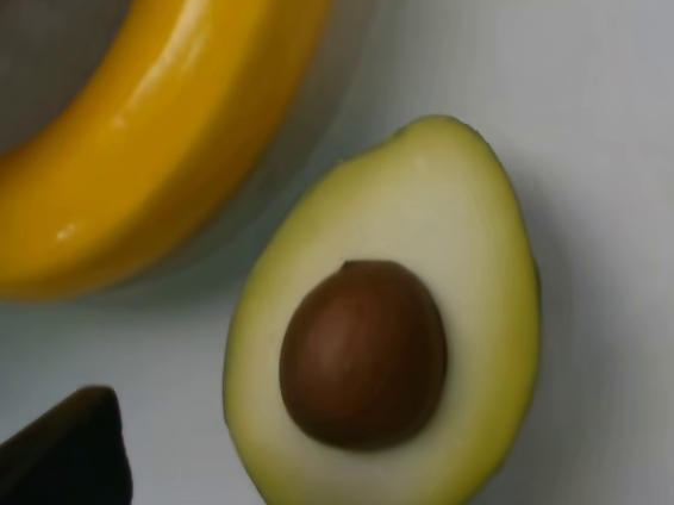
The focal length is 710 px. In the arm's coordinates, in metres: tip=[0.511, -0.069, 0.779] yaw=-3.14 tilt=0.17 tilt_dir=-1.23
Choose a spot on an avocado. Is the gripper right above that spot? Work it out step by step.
Avocado: pixel (386, 334)
Going straight down, the gripper lands at: (407, 387)
Error right in the picture ≈ -0.004 m
Error up in the picture ≈ 0.010 m
Picture right, in the arm's axes = (cos(yaw), sin(yaw)) = (cos(-3.14), sin(-3.14)) = (-1.000, -0.002)
Picture up, in the arm's axes = (-sin(yaw), cos(yaw)) = (0.002, -1.000)
Move = error right × picture right + error up × picture up = -0.004 × (-1.000, -0.002) + 0.010 × (0.002, -1.000) = (0.004, -0.010) m
Goal = tip + move = (0.511, -0.069) + (0.004, -0.010) = (0.515, -0.079) m
Length of the move = √(0.004² + (-0.010)²) = 0.011 m
Lined up (within 0.02 m)? 0.011 < 0.02, so yes
